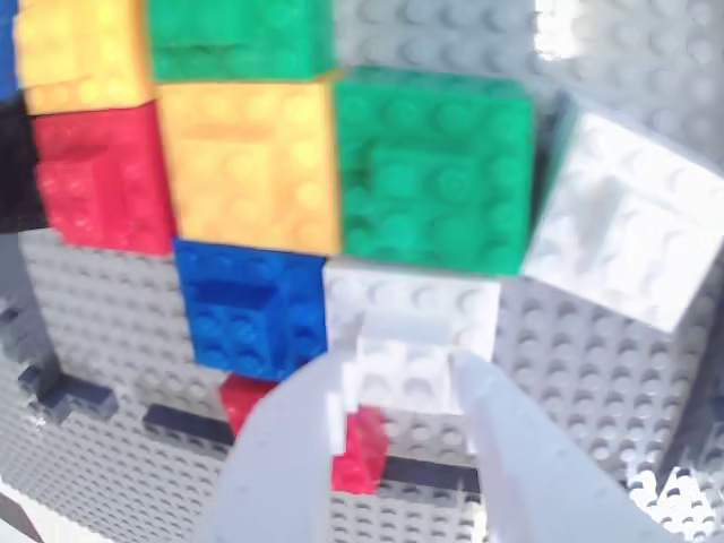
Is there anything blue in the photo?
Yes, there is a blue block.
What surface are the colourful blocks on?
A grey studded baseplate
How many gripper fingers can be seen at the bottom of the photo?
Two fingers
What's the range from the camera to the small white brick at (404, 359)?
around 11 cm
